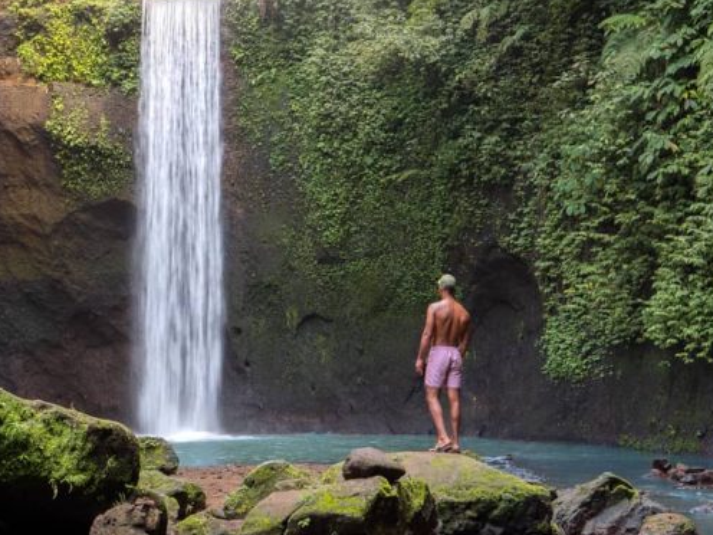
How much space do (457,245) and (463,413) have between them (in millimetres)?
2664

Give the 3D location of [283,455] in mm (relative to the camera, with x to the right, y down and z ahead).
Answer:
(-899, 2337, 13576)

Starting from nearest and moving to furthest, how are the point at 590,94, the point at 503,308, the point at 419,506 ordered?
1. the point at 419,506
2. the point at 590,94
3. the point at 503,308

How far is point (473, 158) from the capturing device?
16981 mm

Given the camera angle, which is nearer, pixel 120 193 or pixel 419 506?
pixel 419 506

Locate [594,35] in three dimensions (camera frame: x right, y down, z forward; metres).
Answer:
(3.46, -3.38, 15.47)

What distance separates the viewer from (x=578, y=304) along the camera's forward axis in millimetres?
14517

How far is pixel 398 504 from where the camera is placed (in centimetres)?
594

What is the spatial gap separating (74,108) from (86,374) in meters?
4.47

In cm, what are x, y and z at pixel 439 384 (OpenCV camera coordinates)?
(80, 114, 1048)

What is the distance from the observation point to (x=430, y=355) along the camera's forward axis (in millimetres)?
10636

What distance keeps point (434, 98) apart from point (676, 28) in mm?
5449

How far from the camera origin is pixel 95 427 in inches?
217

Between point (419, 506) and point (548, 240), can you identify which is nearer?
point (419, 506)

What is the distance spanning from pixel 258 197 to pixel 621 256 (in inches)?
288

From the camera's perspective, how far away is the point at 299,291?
1840 centimetres

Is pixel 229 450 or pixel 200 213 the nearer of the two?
pixel 229 450

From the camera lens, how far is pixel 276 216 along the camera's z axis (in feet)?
61.4

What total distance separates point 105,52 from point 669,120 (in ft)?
33.9

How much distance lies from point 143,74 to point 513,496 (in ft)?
46.6

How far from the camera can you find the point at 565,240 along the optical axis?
1470 cm

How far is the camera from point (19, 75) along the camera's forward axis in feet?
59.7

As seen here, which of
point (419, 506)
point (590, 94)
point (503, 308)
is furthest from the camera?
point (503, 308)
